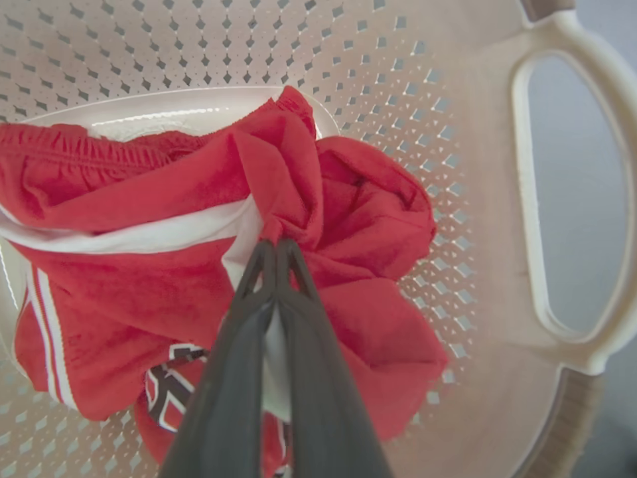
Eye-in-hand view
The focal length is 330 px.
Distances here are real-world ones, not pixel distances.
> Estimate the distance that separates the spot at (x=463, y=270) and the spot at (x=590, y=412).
7.2cm
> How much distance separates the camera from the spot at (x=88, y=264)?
12.7cm
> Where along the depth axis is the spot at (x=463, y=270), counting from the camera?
17.4cm
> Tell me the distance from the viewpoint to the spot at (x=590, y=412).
12.2cm
